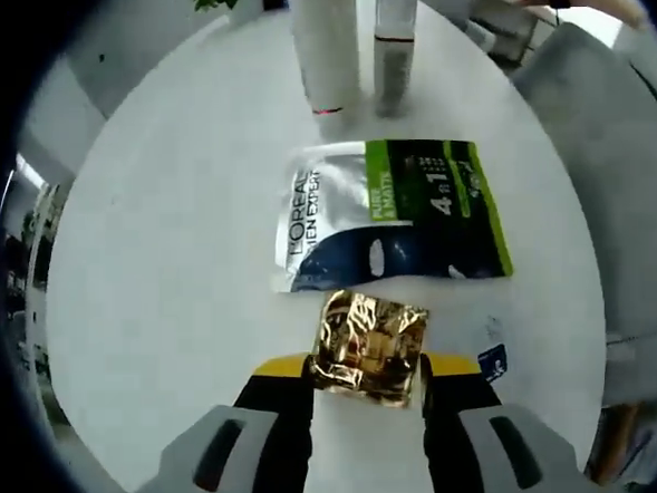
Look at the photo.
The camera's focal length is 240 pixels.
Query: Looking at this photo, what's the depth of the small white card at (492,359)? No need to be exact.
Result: roughly 4 in
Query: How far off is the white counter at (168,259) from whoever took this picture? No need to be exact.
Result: roughly 7 in
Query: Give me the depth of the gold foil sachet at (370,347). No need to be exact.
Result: roughly 5 in
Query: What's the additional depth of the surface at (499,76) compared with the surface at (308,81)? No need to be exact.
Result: roughly 3 in
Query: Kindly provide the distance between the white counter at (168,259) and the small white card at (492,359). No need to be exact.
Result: roughly 10 in
